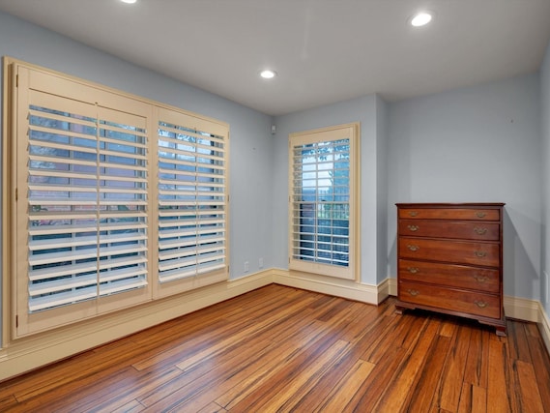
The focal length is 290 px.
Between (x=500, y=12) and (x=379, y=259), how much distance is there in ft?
8.21

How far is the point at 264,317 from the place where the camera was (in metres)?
2.99

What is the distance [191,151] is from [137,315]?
170 centimetres

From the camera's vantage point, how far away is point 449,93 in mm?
3189

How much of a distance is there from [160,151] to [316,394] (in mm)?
2447

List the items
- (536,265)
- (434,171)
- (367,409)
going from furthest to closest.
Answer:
(434,171), (536,265), (367,409)

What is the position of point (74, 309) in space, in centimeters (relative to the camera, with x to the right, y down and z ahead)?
(-155, 80, 230)

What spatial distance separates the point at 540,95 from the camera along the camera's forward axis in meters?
2.64

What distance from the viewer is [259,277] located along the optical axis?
4.03 meters

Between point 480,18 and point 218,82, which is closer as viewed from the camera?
point 480,18

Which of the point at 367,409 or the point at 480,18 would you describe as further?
the point at 480,18

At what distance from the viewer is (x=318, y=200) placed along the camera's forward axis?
375cm

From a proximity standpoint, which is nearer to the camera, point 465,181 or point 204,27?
point 204,27

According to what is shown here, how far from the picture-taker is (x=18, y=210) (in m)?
2.05

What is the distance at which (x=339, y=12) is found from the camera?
193 cm

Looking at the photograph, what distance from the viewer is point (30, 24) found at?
2.13 m

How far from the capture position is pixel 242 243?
12.4ft

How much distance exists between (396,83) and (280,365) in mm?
2956

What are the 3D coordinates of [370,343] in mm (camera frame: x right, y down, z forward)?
(818, 1168, 2399)

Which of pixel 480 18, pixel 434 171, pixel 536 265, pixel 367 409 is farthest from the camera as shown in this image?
pixel 434 171

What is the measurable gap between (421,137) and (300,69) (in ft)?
5.67

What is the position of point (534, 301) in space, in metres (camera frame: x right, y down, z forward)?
(2.58, 0.94, 2.73)

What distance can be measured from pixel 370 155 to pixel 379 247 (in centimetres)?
111
